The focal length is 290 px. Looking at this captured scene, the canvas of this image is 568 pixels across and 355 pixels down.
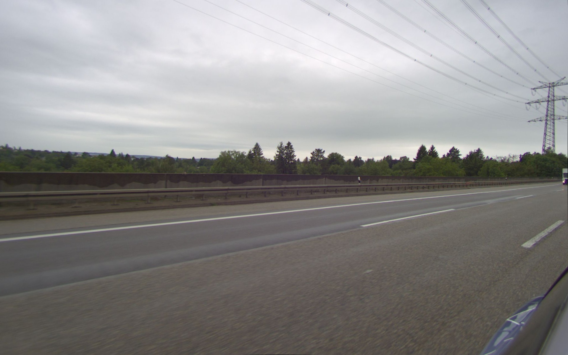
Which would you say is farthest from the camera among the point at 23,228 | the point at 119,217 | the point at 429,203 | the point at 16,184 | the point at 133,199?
the point at 429,203

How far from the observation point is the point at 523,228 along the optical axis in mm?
8225

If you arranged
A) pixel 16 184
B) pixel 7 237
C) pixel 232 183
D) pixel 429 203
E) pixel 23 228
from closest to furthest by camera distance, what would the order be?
1. pixel 7 237
2. pixel 23 228
3. pixel 16 184
4. pixel 429 203
5. pixel 232 183

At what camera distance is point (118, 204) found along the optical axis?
12.3 meters

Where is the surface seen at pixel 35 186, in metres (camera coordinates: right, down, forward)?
(-9.46, 0.47, 11.33)

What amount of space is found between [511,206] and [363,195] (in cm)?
839

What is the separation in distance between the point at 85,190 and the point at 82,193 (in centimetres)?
16

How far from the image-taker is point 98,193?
38.3 feet

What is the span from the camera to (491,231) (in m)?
7.73

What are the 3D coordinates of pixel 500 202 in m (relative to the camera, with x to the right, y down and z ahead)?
(12.21, 1.49, 16.25)

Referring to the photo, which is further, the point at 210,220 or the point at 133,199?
the point at 133,199

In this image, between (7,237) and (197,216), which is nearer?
(7,237)

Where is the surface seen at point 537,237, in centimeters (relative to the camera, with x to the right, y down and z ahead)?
(614, 145, 701)

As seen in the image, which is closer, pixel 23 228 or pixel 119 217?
pixel 23 228

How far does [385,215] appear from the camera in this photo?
416 inches

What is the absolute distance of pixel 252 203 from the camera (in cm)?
1434

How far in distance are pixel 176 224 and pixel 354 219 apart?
5555 mm

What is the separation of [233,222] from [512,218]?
9.39 meters

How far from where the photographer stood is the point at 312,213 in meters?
11.1

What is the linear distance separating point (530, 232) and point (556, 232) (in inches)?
28.0

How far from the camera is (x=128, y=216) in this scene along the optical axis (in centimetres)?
993

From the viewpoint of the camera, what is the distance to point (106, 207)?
11.6 m

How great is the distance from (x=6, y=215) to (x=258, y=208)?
8.52 m
